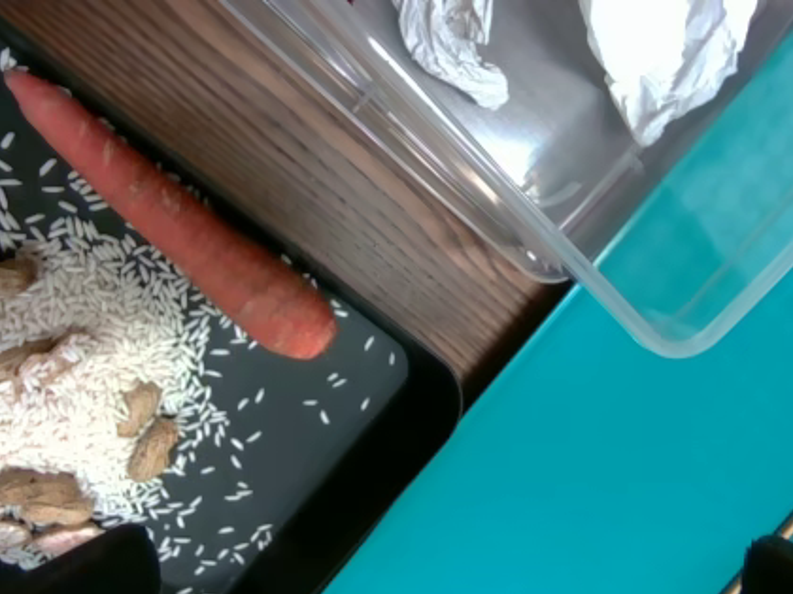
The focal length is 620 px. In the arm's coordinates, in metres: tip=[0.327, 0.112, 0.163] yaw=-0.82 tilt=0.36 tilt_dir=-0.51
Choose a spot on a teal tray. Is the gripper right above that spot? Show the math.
Teal tray: pixel (544, 562)
Where the gripper would land: (315, 306)
Error right in the picture ≈ 0.119 m
Error up in the picture ≈ -0.167 m
Picture right, in the arm's axes = (cos(yaw), sin(yaw)) = (cos(-0.82), sin(-0.82)) = (0.682, -0.731)
Picture up, in the arm's axes = (-sin(yaw), cos(yaw)) = (0.731, 0.682)
Move = error right · picture right + error up · picture up = 0.119 · (0.682, -0.731) + (-0.167) · (0.731, 0.682) = (-0.041, -0.201) m
Goal = tip + move = (0.327, 0.112) + (-0.041, -0.201) = (0.286, -0.089) m
Length of the move = √((-0.041)² + (-0.201)²) = 0.205 m
Lined up (within 0.02 m)? 0.205 ≥ 0.02, so no
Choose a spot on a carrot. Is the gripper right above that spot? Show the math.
Carrot: pixel (236, 272)
Where the gripper would land: (315, 306)
Error right in the picture ≈ -0.025 m
Error up in the picture ≈ 0.014 m
Picture right, in the arm's axes = (cos(yaw), sin(yaw)) = (cos(-0.82), sin(-0.82)) = (0.682, -0.731)
Picture up, in the arm's axes = (-sin(yaw), cos(yaw)) = (0.731, 0.682)
Move = error right · picture right + error up · picture up = -0.025 · (0.682, -0.731) + 0.014 · (0.731, 0.682) = (-0.007, 0.028) m
Goal = tip + move = (0.327, 0.112) + (-0.007, 0.028) = (0.320, 0.140) m
Length of the move = √((-0.007)² + 0.028²) = 0.029 m
Lined up (within 0.02 m)? 0.029 ≥ 0.02, so no
